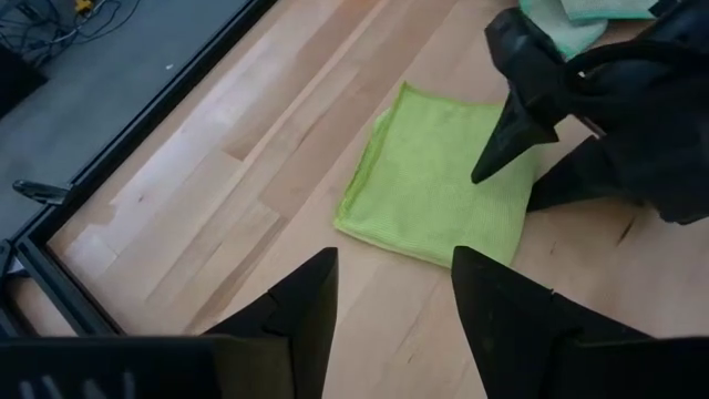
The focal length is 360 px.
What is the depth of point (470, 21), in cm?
39.1
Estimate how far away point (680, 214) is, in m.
0.187
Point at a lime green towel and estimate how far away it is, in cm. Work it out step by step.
Pixel: (414, 210)
Edges: (363, 154), (527, 202)
Size in pixels = sqrt((527 - 363)**2 + (202 - 154)**2) = 171 px
Real size ~ 14.9 cm
Distance = focal length * real size / size in pixels = 360 * 14.9 / 171 = 31.4 cm
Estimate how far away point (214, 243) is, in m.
0.343
